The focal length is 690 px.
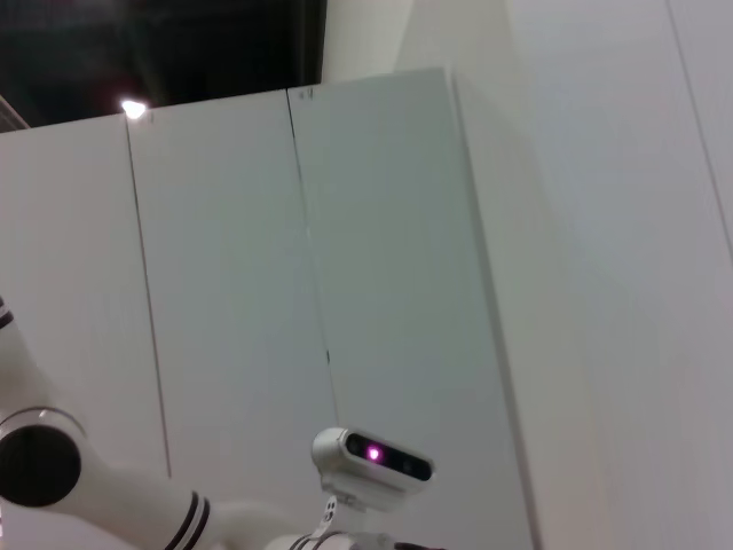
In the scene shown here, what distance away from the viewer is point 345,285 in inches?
51.21

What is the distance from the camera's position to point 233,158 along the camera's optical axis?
4.237 feet

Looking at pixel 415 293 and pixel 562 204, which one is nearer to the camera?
pixel 562 204

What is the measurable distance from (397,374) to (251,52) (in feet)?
10.204

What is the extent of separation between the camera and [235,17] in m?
3.673

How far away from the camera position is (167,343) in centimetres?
122.6

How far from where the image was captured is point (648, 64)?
2.487ft

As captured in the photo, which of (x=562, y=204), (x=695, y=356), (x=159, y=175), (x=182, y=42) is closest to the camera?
(x=695, y=356)

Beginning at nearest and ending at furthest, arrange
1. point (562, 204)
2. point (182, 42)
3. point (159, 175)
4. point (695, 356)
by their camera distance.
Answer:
1. point (695, 356)
2. point (562, 204)
3. point (159, 175)
4. point (182, 42)

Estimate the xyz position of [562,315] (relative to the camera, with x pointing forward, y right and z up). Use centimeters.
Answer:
(105.6, 28.7, -5.6)

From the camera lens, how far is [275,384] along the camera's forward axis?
1.253m

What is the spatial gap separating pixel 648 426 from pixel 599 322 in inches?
6.02

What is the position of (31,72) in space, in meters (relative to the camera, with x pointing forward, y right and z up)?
(3.985, -1.949, 1.173)

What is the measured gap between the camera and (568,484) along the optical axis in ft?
3.665

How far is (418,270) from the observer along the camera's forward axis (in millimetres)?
1321

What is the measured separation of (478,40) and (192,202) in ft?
1.926

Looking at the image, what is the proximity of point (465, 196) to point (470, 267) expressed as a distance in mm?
139

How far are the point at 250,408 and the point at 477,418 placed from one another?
420 millimetres

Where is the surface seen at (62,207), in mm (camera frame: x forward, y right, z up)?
(1218, -542, 123)

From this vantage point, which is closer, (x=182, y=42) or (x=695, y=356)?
(x=695, y=356)

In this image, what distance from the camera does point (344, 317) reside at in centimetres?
129.3

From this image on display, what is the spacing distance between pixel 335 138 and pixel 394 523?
0.723 meters

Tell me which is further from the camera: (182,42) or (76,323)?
(182,42)
